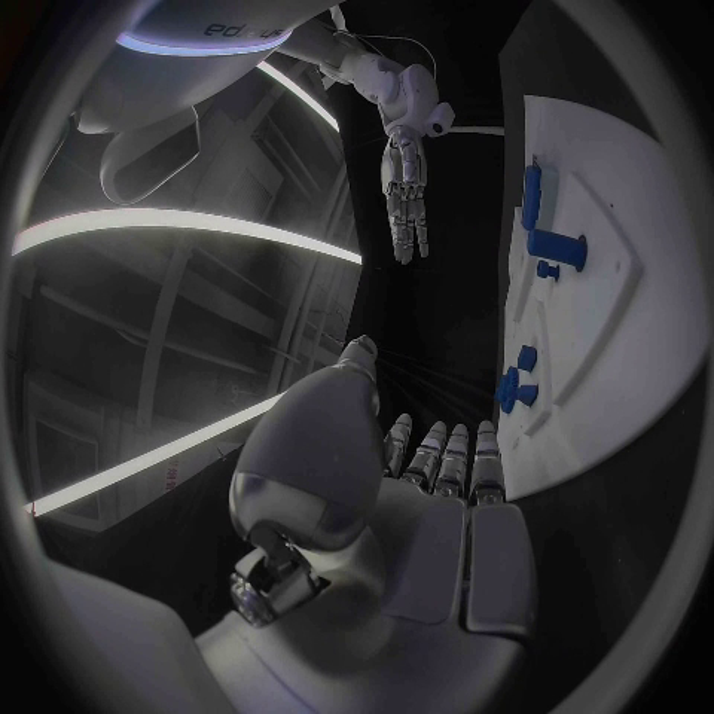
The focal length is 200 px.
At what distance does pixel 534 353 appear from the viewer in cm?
14.4
